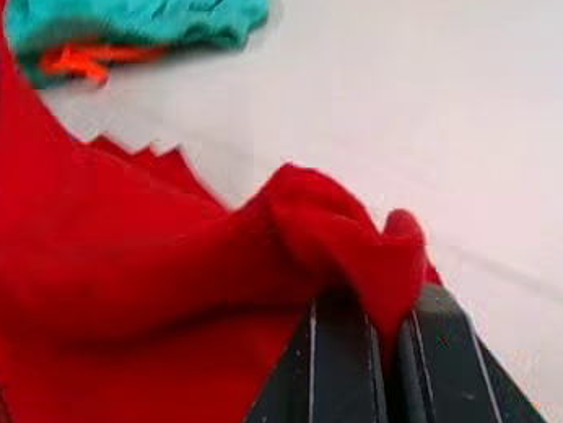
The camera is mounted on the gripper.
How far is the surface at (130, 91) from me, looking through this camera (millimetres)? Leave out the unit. 421
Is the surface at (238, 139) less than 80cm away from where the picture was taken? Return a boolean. True
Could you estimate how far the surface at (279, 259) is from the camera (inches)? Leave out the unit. 3.7
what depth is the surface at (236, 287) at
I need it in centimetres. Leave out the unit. 10.4
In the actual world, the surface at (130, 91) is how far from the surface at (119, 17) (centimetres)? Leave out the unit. 4.5
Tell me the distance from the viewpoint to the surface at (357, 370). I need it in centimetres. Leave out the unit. 6.6
